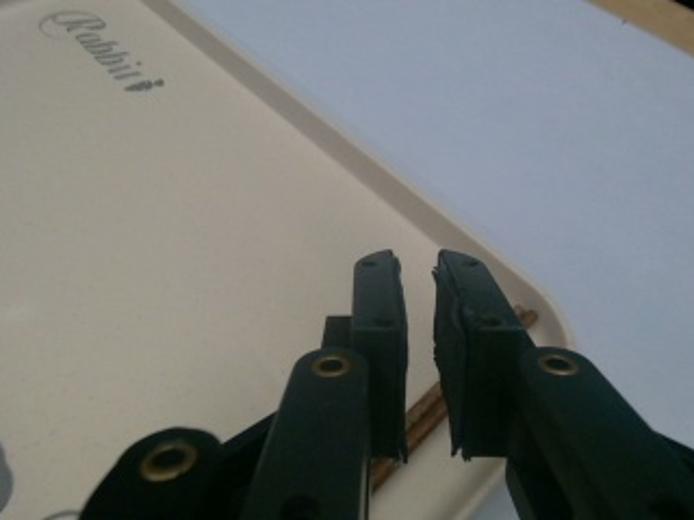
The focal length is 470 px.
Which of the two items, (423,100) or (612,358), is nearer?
(612,358)

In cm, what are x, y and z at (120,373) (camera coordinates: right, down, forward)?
(-8.0, 4.0, 17.2)

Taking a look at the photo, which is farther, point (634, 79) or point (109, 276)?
point (634, 79)

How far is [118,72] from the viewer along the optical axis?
265 millimetres

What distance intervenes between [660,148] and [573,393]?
0.235 metres

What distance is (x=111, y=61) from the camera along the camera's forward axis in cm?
27.0

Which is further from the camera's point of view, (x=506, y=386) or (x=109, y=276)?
(x=109, y=276)

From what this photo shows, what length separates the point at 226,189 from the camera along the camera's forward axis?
0.218 metres

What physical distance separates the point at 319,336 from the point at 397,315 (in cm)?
10.3

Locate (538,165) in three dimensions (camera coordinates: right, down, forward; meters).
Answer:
(0.096, -0.047, 0.231)

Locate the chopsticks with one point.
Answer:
(415,425)

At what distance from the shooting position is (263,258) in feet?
0.648

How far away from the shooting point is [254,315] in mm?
184

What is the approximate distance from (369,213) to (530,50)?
0.166m

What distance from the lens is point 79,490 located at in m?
0.151

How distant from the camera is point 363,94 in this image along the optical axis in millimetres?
259

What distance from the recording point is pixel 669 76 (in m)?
0.270

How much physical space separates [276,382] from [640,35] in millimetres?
313

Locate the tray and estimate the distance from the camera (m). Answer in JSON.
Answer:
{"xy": [133, 237], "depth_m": 0.204}
